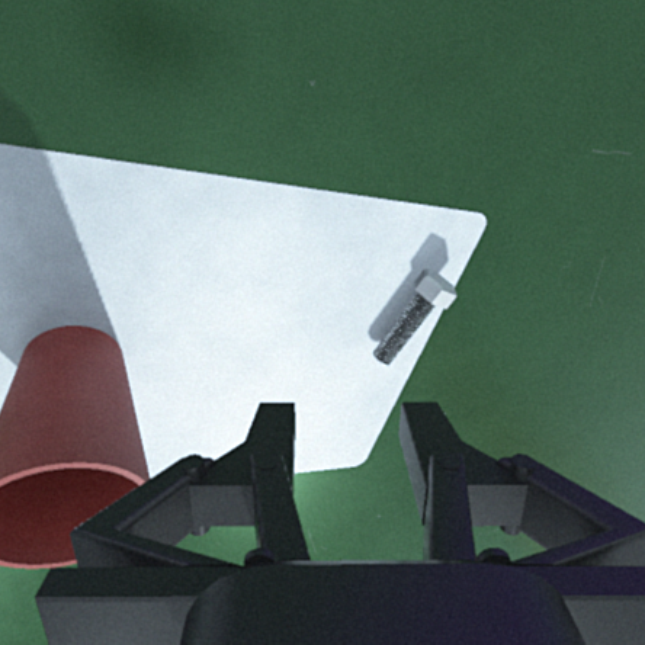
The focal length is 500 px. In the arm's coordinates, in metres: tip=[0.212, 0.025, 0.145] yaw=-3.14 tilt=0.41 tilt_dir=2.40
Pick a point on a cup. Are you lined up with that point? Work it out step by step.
Cup: pixel (48, 430)
Where the gripper would land: (228, 163)
Offset right in the picture: about -0.099 m
Offset up in the picture: about -0.074 m
Picture right, in the arm's axes = (cos(yaw), sin(yaw)) = (cos(-3.14), sin(-3.14)) = (-1.000, -0.002)
Picture up, in the arm's axes = (-sin(yaw), cos(yaw)) = (0.002, -1.000)
Move = offset right * picture right + offset up * picture up = -0.099 * (-1.000, -0.002) + (-0.074) * (0.002, -1.000) = (0.099, 0.074) m
Target = tip + move = (0.212, 0.025) + (0.099, 0.074) = (0.311, 0.099) m
Length of the move = sqrt(0.099^2 + 0.074^2) = 0.124 m
Lined up (within 0.02 m)? 0.124 >= 0.02, so no
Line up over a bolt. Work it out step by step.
Bolt: pixel (414, 314)
Where the gripper would land: (228, 163)
Offset right in the picture: about 0.113 m
Offset up in the picture: about -0.115 m
Picture right, in the arm's axes = (cos(yaw), sin(yaw)) = (cos(-3.14), sin(-3.14)) = (-1.000, -0.002)
Picture up, in the arm's axes = (-sin(yaw), cos(yaw)) = (0.002, -1.000)
Move = offset right * picture right + offset up * picture up = 0.113 * (-1.000, -0.002) + (-0.115) * (0.002, -1.000) = (-0.113, 0.115) m
Target = tip + move = (0.212, 0.025) + (-0.113, 0.115) = (0.099, 0.140) m
Length of the move = sqrt((-0.113)^2 + 0.115^2) = 0.161 m
Already lined up (within 0.02 m)? 0.161 >= 0.02, so no
